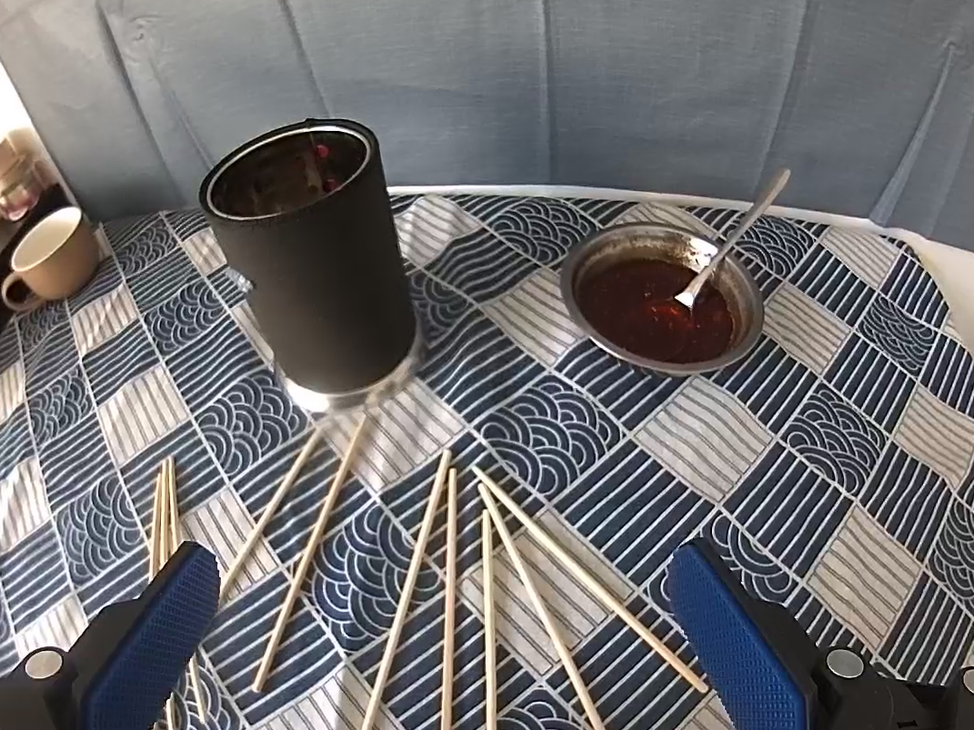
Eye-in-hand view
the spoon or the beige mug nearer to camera spoon
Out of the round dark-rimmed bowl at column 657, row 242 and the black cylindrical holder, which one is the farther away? round dark-rimmed bowl
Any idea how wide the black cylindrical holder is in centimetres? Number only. 9.5
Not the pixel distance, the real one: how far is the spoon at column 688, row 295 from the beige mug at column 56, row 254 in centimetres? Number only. 58.2
